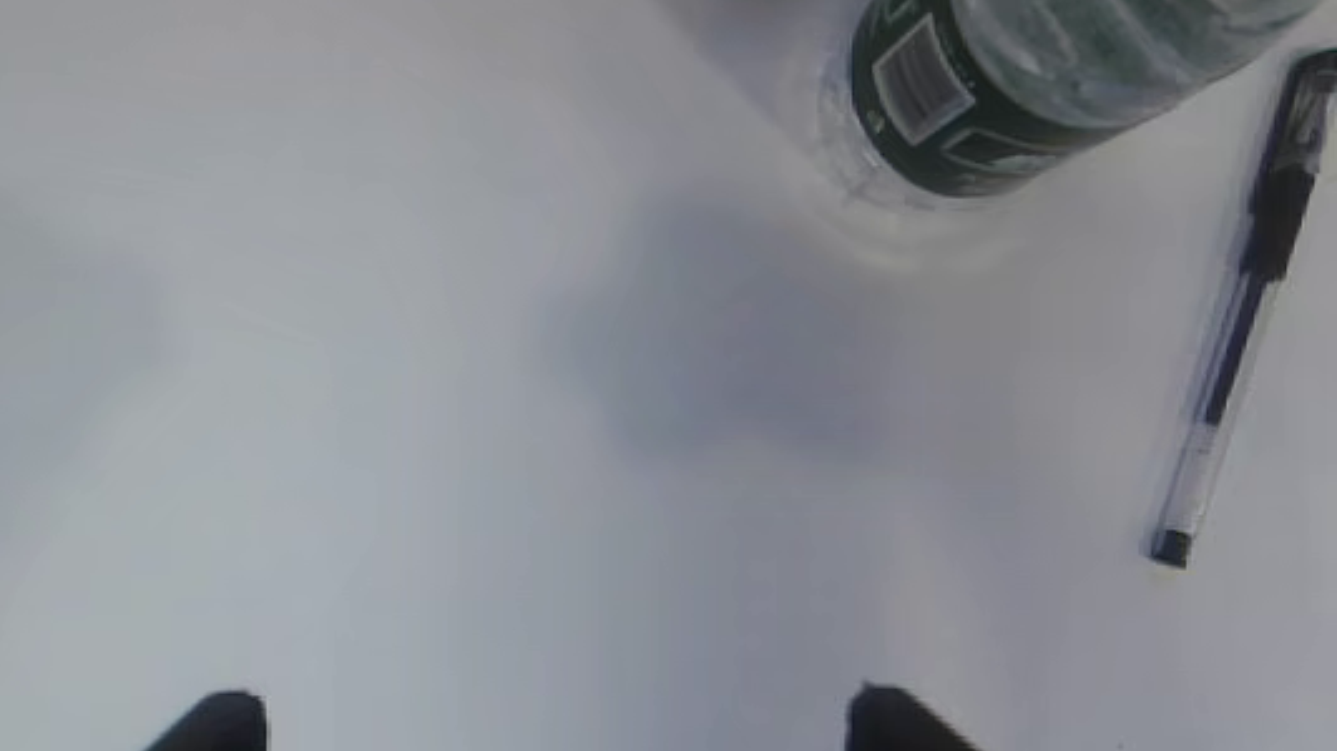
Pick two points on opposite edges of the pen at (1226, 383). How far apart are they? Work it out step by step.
True size ≈ 14.8 cm
Endpoints: (1173, 567), (1324, 51)
Size in pixels = √((1324 - 1173)² + (567 - 51)²) = 538 px
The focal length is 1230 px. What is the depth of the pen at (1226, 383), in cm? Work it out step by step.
Depth = focal length · true size / size in pixels = 1230 · 14.8 / 538 = 33.8 cm
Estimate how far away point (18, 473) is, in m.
0.294
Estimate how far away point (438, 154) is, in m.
0.310
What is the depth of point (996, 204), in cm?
32.9
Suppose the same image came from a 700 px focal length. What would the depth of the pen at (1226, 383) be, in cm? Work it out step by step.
Depth = focal length · true size / size in pixels = 700 · 14.8 / 538 = 19.3 cm
